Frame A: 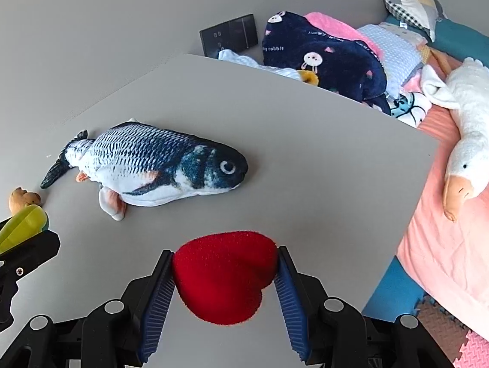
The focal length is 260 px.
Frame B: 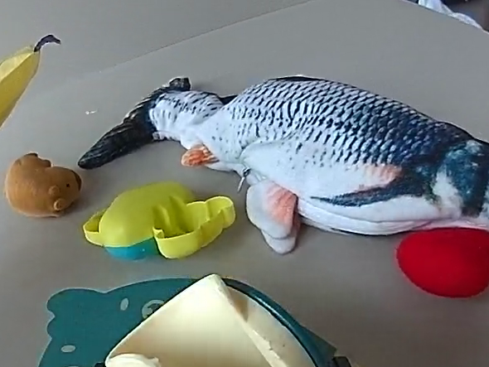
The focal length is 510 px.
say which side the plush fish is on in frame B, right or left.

right

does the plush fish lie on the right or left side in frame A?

left

